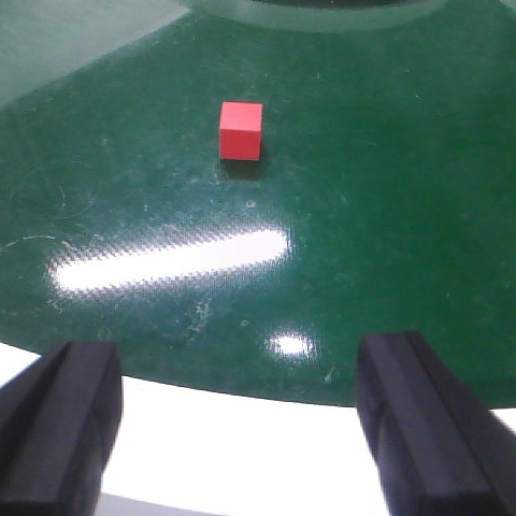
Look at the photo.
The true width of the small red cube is 3.4 centimetres.
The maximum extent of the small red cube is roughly 4.8 centimetres.
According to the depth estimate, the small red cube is 44.3 centimetres from the camera.
